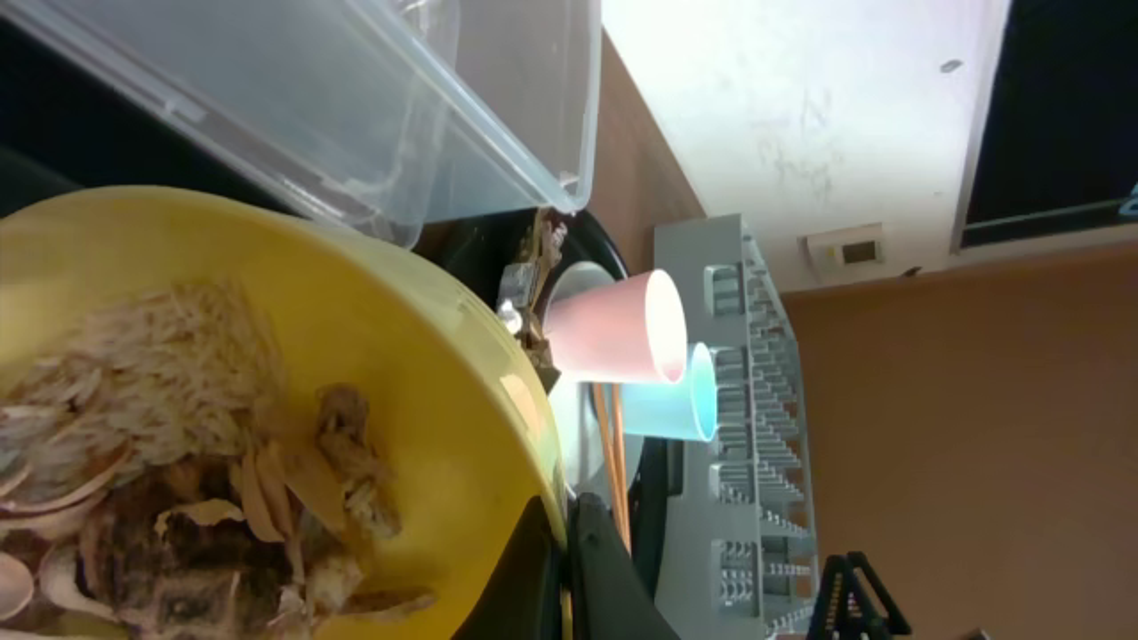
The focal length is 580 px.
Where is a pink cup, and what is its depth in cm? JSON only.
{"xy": [614, 328], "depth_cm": 36.1}
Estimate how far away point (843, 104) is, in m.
0.704
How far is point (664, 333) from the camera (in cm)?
41.1
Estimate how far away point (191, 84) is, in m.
0.202
